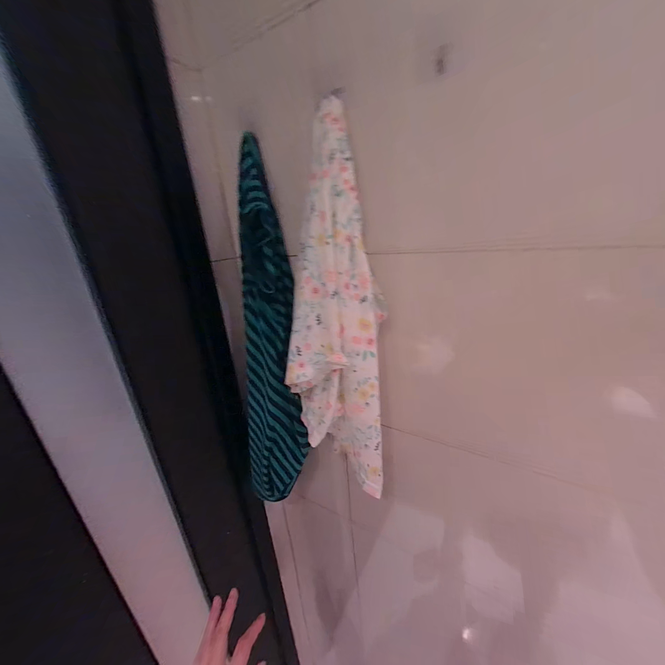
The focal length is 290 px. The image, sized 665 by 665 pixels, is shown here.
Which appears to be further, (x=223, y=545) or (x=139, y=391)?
(x=223, y=545)

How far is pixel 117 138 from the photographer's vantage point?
1.328ft

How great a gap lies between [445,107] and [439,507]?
5.322 ft

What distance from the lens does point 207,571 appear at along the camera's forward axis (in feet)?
2.035

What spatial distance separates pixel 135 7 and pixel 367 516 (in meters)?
1.727

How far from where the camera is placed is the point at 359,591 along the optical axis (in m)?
1.276

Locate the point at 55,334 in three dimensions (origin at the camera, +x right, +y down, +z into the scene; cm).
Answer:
(-36.0, 0.3, 37.7)

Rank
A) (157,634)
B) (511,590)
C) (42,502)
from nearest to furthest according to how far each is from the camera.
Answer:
(42,502) → (157,634) → (511,590)

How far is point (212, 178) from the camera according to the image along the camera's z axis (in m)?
0.517

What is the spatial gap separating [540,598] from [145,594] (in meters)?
1.328

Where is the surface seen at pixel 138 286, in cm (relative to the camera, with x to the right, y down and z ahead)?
(-30.2, -7.2, 45.2)

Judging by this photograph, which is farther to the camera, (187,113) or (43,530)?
(187,113)

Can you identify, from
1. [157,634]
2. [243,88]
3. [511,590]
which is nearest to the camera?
[243,88]

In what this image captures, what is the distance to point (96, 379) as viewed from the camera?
1.756 ft

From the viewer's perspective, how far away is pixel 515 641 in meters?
1.061

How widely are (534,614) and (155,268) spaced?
5.373 ft

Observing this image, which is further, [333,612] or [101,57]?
[333,612]

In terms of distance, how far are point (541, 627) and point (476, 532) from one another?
13.08 inches

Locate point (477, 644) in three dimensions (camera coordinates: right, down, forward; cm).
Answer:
(55.9, 120.0, 111.5)

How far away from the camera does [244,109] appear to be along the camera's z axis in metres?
0.442

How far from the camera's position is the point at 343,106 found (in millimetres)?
366

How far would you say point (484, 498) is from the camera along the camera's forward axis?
4.340 feet

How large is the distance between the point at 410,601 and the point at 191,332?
1520 mm
